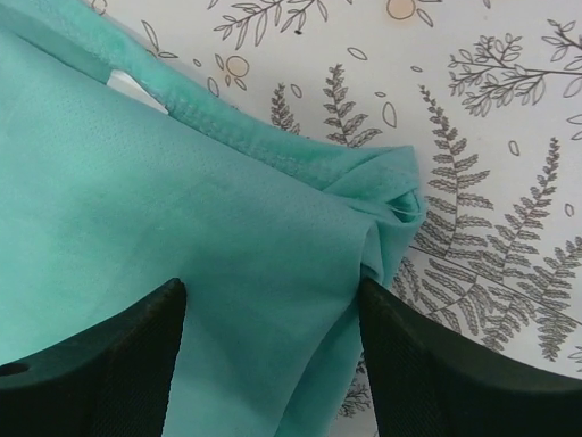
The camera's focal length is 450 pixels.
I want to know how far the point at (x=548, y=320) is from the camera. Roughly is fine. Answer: Roughly 0.15 m.
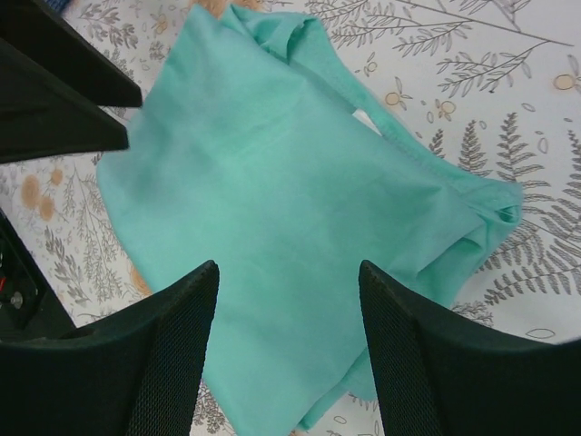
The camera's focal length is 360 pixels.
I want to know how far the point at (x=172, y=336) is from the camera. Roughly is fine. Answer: Roughly 0.09 m.
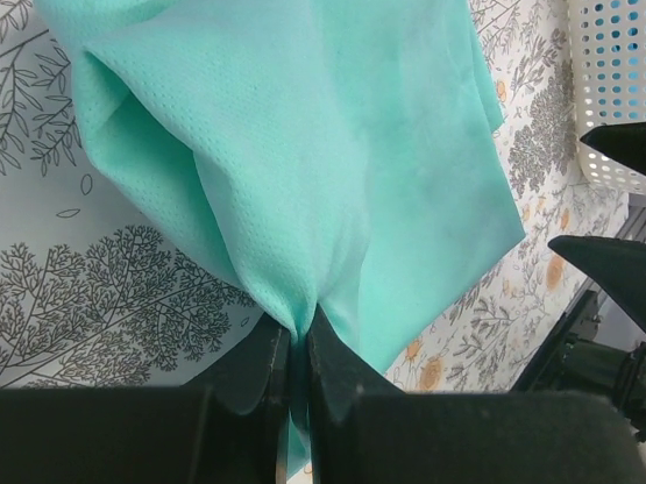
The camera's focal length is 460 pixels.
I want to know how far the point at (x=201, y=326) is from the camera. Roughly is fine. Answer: Roughly 0.20 m.
